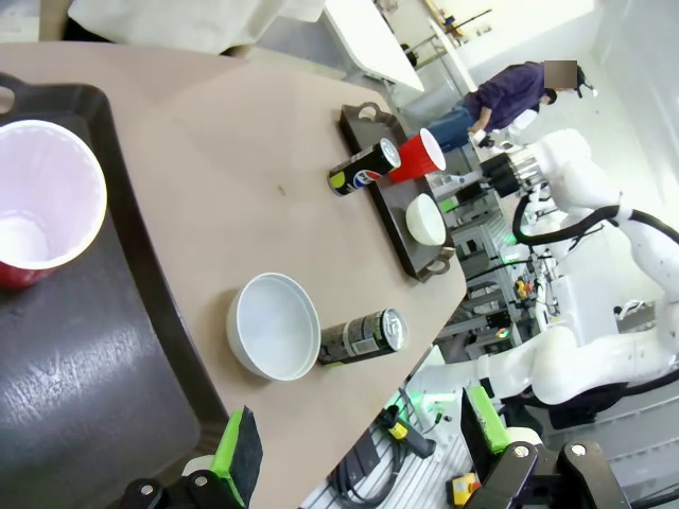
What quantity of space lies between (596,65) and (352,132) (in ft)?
12.76

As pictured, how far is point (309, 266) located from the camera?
53.8 cm

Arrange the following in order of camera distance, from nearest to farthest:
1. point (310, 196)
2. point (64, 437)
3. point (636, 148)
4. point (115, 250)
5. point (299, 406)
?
point (64, 437) → point (115, 250) → point (299, 406) → point (310, 196) → point (636, 148)

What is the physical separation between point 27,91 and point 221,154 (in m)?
0.27

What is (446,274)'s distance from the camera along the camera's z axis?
0.90 metres

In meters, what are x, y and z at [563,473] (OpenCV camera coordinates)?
(0.059, 0.053, 0.074)

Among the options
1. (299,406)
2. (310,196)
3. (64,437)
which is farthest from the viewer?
(310,196)

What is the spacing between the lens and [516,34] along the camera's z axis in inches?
108.61

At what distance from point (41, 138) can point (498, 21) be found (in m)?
3.83

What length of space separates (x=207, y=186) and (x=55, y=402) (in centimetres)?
30.2

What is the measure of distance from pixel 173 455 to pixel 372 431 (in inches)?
21.38

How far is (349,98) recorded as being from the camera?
83.2 cm

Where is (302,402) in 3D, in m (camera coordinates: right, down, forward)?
(-0.034, 0.170, 0.446)

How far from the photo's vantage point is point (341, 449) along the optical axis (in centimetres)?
46.3

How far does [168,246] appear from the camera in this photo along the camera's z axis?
0.38m

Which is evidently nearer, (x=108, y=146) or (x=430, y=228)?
(x=108, y=146)

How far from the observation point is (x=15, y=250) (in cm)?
23.3

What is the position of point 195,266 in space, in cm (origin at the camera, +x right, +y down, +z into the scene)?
(-14.8, 0.4, 40.3)

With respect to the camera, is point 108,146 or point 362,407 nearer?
point 108,146

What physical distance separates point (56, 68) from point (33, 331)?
0.28 m

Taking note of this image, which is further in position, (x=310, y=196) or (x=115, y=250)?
(x=310, y=196)

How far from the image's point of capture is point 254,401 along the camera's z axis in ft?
1.30

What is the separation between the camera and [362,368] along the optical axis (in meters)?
0.55
